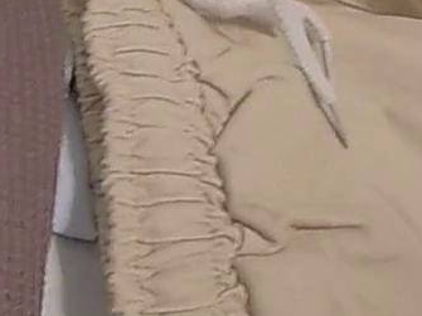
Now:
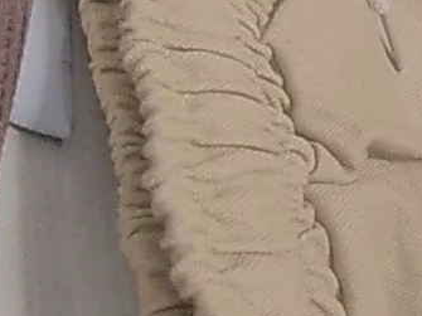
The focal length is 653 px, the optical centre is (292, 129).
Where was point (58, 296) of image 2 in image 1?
out of view
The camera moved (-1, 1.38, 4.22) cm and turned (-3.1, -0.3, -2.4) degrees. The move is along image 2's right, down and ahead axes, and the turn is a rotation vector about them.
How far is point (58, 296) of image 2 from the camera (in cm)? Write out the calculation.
In image 1: out of view, so can't triangulate
Depth ~ 8.6 cm
